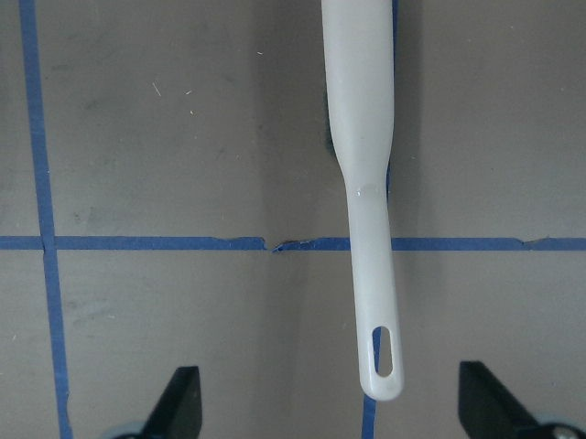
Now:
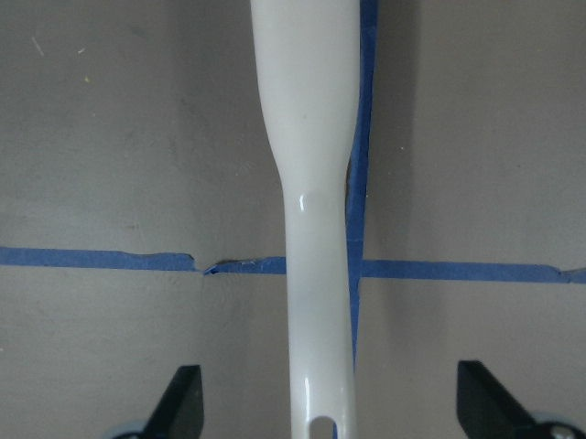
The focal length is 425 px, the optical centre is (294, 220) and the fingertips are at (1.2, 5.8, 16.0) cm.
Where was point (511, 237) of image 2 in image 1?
[489, 218]
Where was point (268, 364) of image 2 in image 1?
[318, 320]
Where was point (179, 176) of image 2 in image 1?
[256, 181]
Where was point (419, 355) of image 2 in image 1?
[428, 307]
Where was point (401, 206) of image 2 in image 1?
[413, 198]
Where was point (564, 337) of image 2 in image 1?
[528, 289]
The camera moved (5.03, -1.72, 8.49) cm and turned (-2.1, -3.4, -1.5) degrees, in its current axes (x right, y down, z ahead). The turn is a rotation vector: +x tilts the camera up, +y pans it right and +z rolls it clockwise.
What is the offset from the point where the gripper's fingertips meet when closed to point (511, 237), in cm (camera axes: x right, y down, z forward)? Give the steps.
In image 1: (489, 218)
Lens distortion: small
Without the rotation = (489, 218) rotated by (2.1, 3.4, 1.5) degrees = (521, 208)
Shift in y = 208 - 237 = -29 px
Pixels from centre = 208 - 220 = -12 px
Depth = (focal length * move down - pixels from centre * move ahead) / shift = (425 * (-1.72) - (-12) * 8.49) / (-29) = (-731 - (-101.88)) / (-29) = -629.12 / (-29) = 21.7 cm
Right of the camera = (x - centre x) * depth / focal length = (511 - 294) * 21.7 / 425 = 11.1 cm
Down from the camera = (y - centre y) * depth / focal length = (237 - 220) * 21.7 / 425 = 0.9 cm
Offset = (right, down, depth) - fingertips = (11.1, 0.9, 21.7) - (1.2, 5.8, 16.0) = (9.9, -4.9, 5.7) cm
Between the fingers? no
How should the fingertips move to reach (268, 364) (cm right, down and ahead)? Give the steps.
In image 1: (318, 320)
Lens distortion: small
Without the rotation = (318, 320) rotated by (2.1, 3.4, 1.5) degrees = (341, 305)
Shift in x = 341 - 268 = 73 px
Pixels from centre = 341 - 294 = 47 px
Depth = (focal length * move right - pixels from centre * move ahead) / shift = (425 * 5.03 - 47 * 8.49) / 73 = (2137.75 - 399.03) / 73 = 1738.72 / 73 = 23.8 cm
Right of the camera = (x - centre x) * depth / focal length = (268 - 294) * 23.8 / 425 = -1.5 cm
Down from the camera = (y - centre y) * depth / focal length = (364 - 220) * 23.8 / 425 = 8.1 cm
Offset = (right, down, depth) - fingertips = (-1.5, 8.1, 23.8) - (1.2, 5.8, 16.0) = (-2.7, 2.3, 7.8) cm
Between the fingers? no
